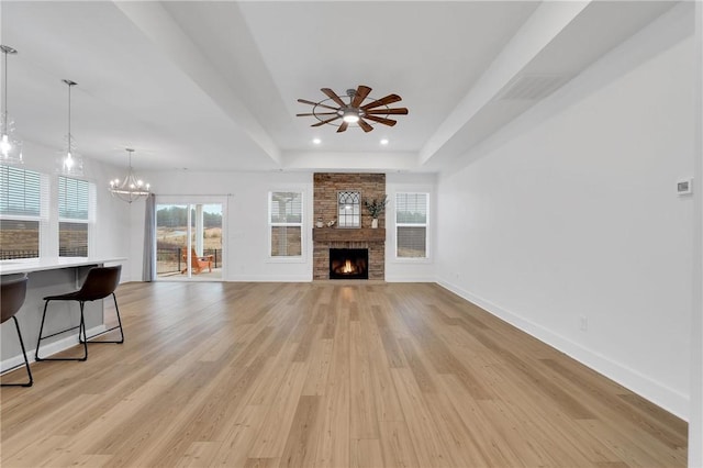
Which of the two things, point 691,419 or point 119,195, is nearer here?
point 691,419

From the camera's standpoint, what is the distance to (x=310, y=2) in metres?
2.58

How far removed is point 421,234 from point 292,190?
3488 millimetres

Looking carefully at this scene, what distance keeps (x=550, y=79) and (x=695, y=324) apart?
2.70 m

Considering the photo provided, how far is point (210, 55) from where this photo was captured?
3.32 meters

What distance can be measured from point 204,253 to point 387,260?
4.80 metres

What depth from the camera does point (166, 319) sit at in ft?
14.3

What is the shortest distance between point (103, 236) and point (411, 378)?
761 cm

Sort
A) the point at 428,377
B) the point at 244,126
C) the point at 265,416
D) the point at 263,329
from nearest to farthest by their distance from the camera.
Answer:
the point at 265,416 < the point at 428,377 < the point at 263,329 < the point at 244,126

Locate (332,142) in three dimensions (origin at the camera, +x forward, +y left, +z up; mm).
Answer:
(6469, 398, 1898)

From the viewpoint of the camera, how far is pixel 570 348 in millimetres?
3043

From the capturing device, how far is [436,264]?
310 inches

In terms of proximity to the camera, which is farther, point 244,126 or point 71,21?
point 244,126

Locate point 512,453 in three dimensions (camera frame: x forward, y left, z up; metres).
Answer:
(1.69, -0.87, -1.19)

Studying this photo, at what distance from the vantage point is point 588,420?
6.54 ft

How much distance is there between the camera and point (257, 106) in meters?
4.70

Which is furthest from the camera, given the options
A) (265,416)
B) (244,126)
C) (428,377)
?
(244,126)

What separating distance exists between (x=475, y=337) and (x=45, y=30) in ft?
15.6

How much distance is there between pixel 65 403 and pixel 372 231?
6.23 m

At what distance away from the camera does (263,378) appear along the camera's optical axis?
2.57 m

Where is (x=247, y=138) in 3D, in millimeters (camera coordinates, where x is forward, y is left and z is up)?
(5105, 1696, 1552)

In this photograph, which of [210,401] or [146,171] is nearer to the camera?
[210,401]

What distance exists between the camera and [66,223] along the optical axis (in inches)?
242
